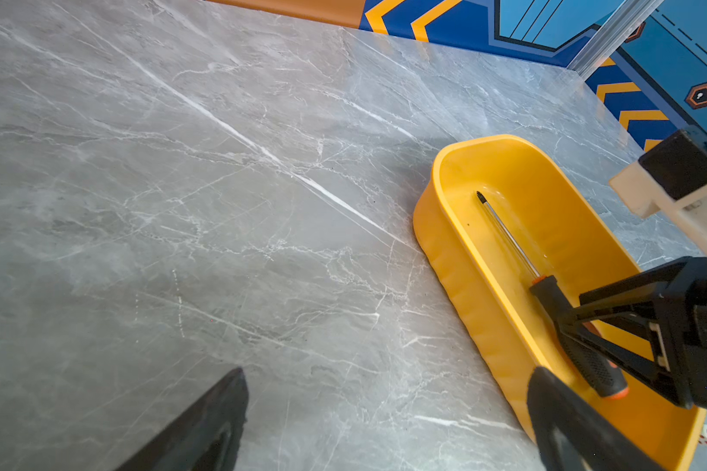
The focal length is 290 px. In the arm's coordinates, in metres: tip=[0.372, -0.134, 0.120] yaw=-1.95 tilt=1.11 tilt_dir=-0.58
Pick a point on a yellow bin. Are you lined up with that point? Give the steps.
Yellow bin: pixel (569, 242)
Going straight down, the gripper lands at: (327, 410)
Gap right in the image ≈ 0.224 m
Gap up in the image ≈ 0.135 m
Image right, in the arm's axes = (cos(yaw), sin(yaw)) = (cos(-1.95), sin(-1.95)) = (-0.370, -0.929)
Image up, in the arm's axes = (-sin(yaw), cos(yaw)) = (0.929, -0.370)
Move = gap right * image right + gap up * image up = 0.224 * (-0.370, -0.929) + 0.135 * (0.929, -0.370) = (0.043, -0.258) m
New position = tip + move = (0.372, -0.134) + (0.043, -0.258) = (0.415, -0.392) m
Distance to move = sqrt(0.043^2 + (-0.258)^2) = 0.262 m
Lined up (within 0.02 m)? 0.262 >= 0.02, so no
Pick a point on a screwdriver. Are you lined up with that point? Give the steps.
Screwdriver: pixel (600, 372)
Going straight down, the gripper lands at: (327, 410)
Gap right in the image ≈ 0.215 m
Gap up in the image ≈ 0.024 m
Image right, in the arm's axes = (cos(yaw), sin(yaw)) = (cos(-1.95), sin(-1.95)) = (-0.370, -0.929)
Image up, in the arm's axes = (-sin(yaw), cos(yaw)) = (0.929, -0.370)
Move = gap right * image right + gap up * image up = 0.215 * (-0.370, -0.929) + 0.024 * (0.929, -0.370) = (-0.057, -0.209) m
New position = tip + move = (0.372, -0.134) + (-0.057, -0.209) = (0.315, -0.343) m
Distance to move = sqrt((-0.057)^2 + (-0.209)^2) = 0.217 m
Lined up (within 0.02 m)? 0.217 >= 0.02, so no
